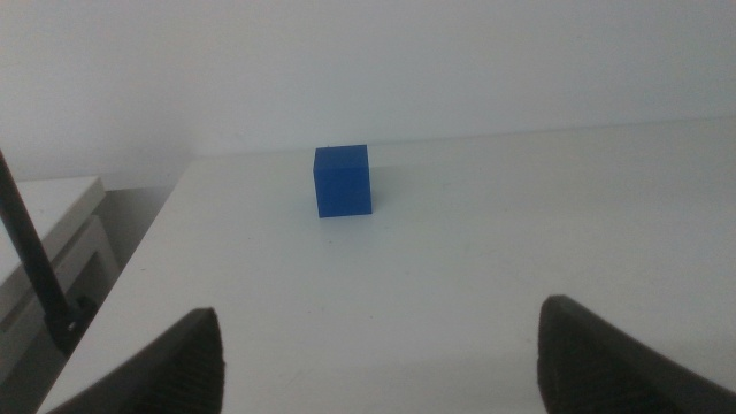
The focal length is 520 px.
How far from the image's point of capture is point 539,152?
0.587 metres

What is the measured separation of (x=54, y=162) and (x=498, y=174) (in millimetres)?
530

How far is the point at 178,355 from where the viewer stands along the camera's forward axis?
96mm

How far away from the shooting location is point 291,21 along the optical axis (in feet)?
1.861

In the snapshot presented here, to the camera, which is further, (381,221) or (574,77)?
(574,77)

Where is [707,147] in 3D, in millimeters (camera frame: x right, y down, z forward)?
(367, -64, 564)

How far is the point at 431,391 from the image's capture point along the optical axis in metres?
0.308

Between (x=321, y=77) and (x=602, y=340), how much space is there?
1.780 feet

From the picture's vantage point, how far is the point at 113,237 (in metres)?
0.696

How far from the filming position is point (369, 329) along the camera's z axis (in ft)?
1.174

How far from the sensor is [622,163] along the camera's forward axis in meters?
0.545

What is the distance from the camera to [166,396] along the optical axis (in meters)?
0.091

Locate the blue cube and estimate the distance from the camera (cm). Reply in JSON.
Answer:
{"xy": [343, 182], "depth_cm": 47.2}

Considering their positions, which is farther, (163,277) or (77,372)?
(163,277)

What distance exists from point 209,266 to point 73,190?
0.258 metres

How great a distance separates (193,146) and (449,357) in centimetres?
43.7

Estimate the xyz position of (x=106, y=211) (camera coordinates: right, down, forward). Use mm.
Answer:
(-337, 5, 677)

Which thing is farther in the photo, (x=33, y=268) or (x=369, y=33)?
(x=369, y=33)
